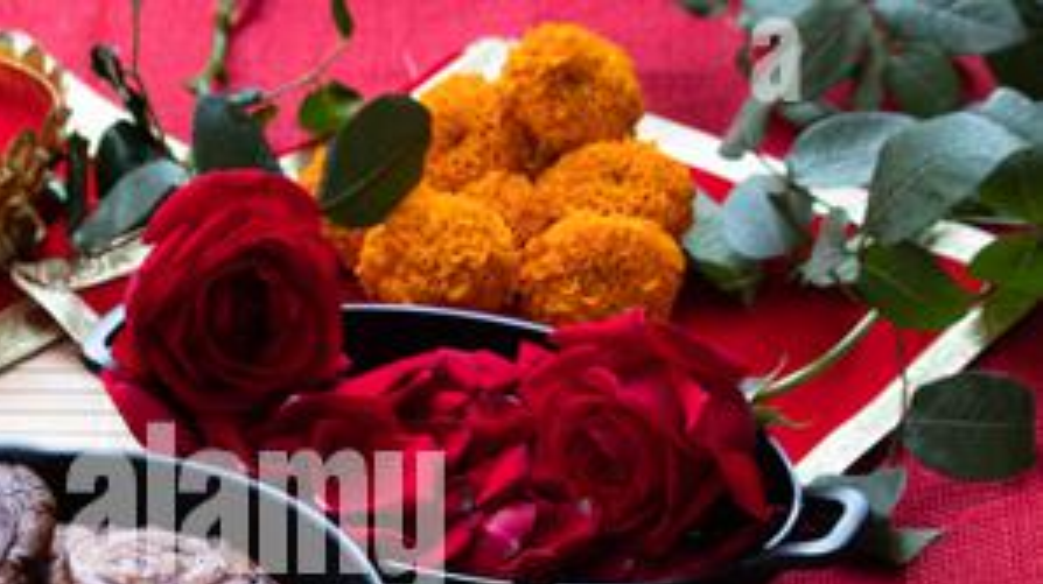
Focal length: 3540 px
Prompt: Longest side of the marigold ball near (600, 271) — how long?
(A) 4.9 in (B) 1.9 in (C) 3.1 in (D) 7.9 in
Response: B

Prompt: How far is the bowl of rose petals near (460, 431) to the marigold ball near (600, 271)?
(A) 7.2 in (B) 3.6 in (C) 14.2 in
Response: B

